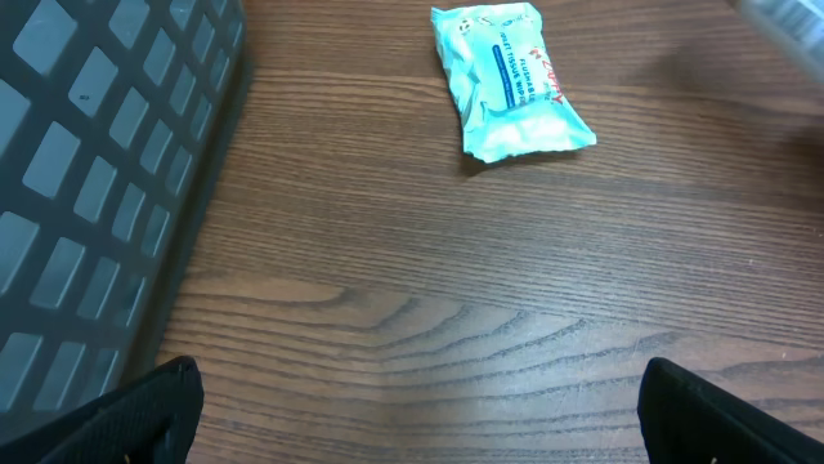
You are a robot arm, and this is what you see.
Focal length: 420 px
Does the extended centerline of the gripper come within 3.8cm of the teal packet?
Answer: no
Looking at this photo, what's the depth of the teal packet?
Answer: approximately 25.0cm
